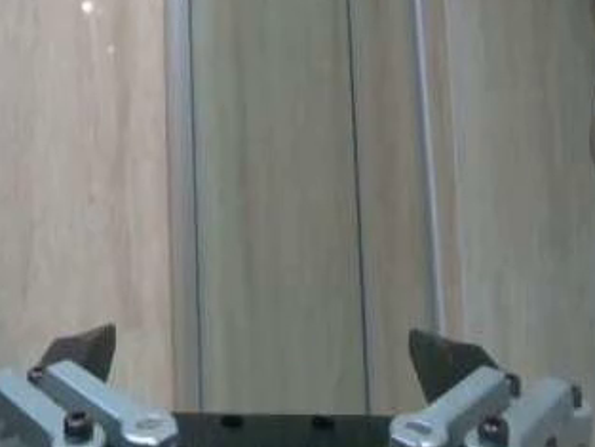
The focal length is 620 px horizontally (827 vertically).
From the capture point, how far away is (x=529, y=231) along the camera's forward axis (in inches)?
58.11

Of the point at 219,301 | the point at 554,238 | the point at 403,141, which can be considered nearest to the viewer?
the point at 403,141

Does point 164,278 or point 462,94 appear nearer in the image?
point 164,278

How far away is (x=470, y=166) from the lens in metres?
1.575

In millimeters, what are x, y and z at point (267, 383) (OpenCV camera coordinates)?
(-47, 167, 891)

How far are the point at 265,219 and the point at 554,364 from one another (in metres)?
0.758

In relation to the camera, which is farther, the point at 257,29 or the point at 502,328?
the point at 502,328

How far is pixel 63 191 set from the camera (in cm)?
89.7

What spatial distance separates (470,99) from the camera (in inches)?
61.79

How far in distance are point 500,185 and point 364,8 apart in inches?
34.03

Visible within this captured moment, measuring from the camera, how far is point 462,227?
5.223 feet

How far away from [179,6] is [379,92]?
42.0 cm

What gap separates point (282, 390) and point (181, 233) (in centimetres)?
26.8

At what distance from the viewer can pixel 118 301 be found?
95.8 cm

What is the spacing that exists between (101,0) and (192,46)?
159 millimetres

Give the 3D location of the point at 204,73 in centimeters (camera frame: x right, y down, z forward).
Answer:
(-15.5, -18.5, 98.9)

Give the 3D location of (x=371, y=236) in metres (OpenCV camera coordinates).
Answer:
(0.086, 0.010, 0.759)

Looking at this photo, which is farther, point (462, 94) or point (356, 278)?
point (462, 94)

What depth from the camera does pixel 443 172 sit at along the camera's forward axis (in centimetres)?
154.5

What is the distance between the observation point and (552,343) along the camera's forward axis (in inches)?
56.98

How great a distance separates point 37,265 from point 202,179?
27.4 cm

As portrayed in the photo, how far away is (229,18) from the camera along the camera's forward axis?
0.942 m

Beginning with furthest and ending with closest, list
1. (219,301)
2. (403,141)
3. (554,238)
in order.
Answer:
(554,238), (219,301), (403,141)
